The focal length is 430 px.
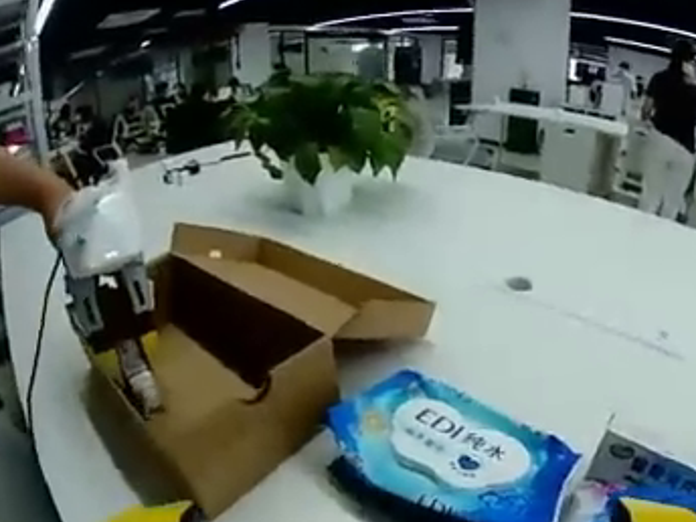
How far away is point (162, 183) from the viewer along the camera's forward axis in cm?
130.7

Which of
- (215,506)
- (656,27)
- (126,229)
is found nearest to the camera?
(215,506)

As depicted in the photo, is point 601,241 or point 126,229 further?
point 601,241

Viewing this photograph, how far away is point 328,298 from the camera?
0.52 meters

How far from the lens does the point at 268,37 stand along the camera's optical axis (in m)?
6.04

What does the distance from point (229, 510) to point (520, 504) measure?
8.46 inches

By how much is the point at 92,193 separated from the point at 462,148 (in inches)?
113.20

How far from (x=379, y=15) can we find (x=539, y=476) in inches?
257.97

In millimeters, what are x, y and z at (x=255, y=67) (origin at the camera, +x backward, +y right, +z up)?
(-6131, -1499, 3050)

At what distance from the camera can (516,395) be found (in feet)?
1.21

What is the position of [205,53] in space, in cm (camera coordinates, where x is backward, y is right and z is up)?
(-577.9, -225.0, 322.6)

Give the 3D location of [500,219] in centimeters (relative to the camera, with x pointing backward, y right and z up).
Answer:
(-79.3, 29.4, 8.6)

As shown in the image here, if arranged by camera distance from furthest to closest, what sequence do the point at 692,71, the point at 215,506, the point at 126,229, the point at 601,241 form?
the point at 692,71
the point at 601,241
the point at 126,229
the point at 215,506

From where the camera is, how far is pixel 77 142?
183.22 inches

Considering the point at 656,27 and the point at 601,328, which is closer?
the point at 601,328

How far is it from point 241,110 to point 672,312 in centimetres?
81.8

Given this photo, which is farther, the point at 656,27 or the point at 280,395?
the point at 656,27

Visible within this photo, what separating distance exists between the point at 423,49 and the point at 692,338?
247.20 inches

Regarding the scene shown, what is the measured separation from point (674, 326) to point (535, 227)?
13.88 inches

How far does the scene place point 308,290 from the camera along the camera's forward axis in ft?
1.75

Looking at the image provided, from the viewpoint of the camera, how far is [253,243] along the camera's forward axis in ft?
2.02

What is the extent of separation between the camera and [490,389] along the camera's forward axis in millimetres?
381

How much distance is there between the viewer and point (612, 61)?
5.06m
